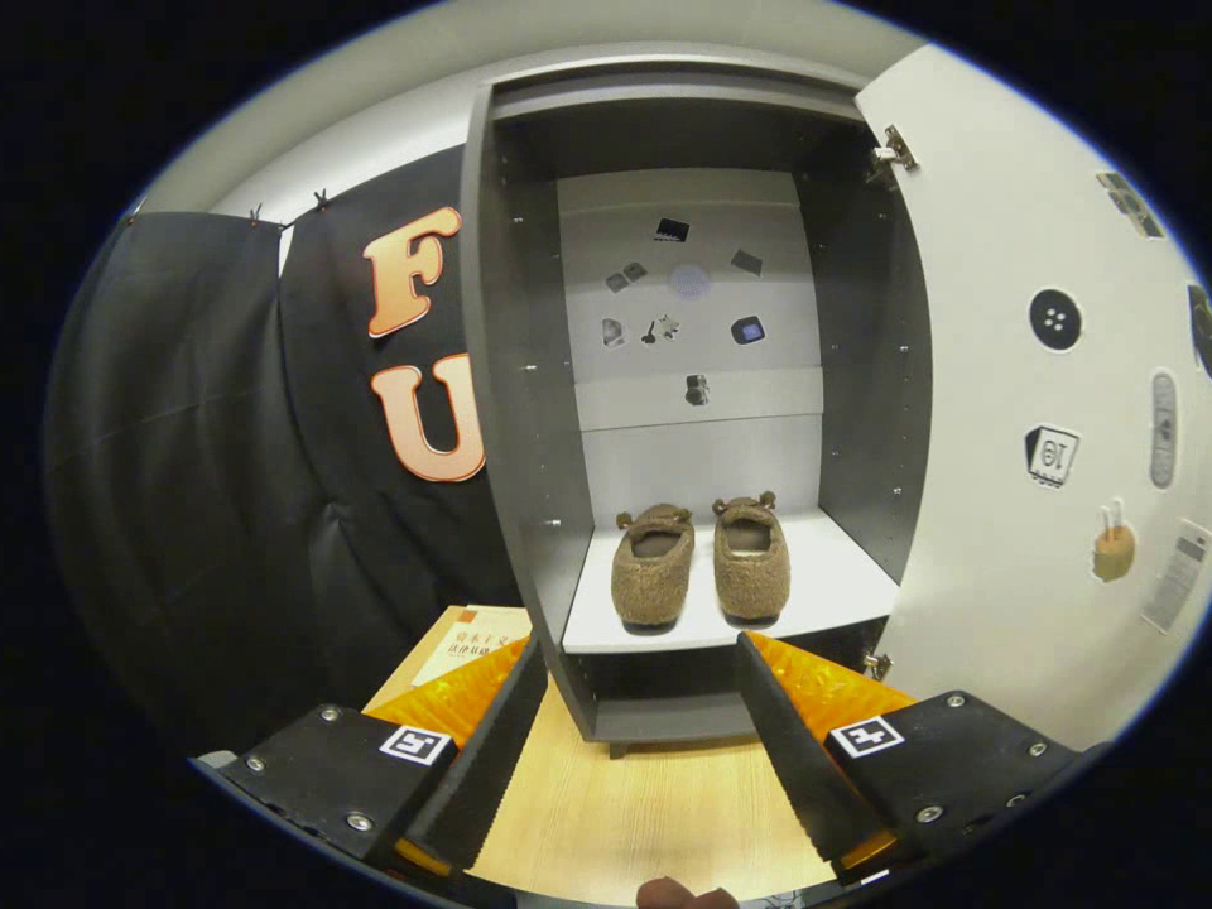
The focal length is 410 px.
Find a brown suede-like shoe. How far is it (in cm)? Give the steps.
Position in the image: (750, 544)
Endpoints: (713, 560), (787, 556)
Size in pixels = √((787 - 713)² + (560 - 556)²) = 74 px
Actual size ≈ 6.6 cm
Distance = focal length · actual size / size in pixels = 410 · 6.6 / 74 = 36.6 cm
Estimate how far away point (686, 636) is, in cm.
33.6
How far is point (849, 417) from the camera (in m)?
0.455
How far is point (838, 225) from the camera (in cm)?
36.2
